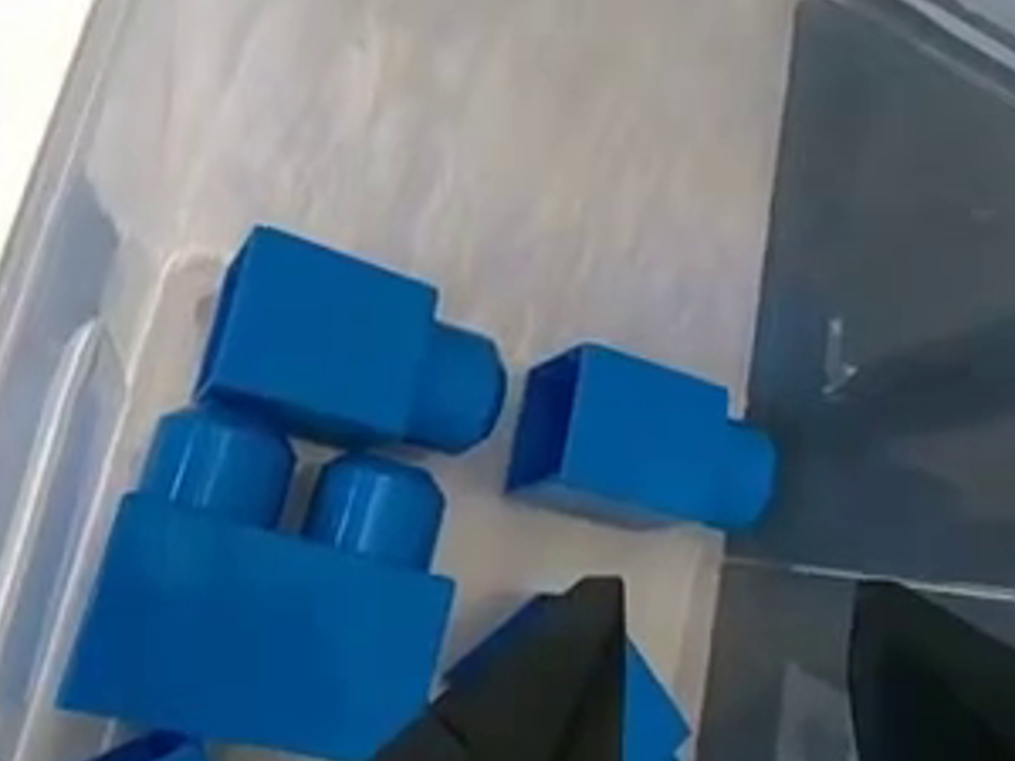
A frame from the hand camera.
the blue block at (x=333, y=356) depth estimate: 20 centimetres
the blue block at (x=333, y=356) longest dimension: 6 centimetres
the blue block at (x=333, y=356) width estimate: 3 centimetres
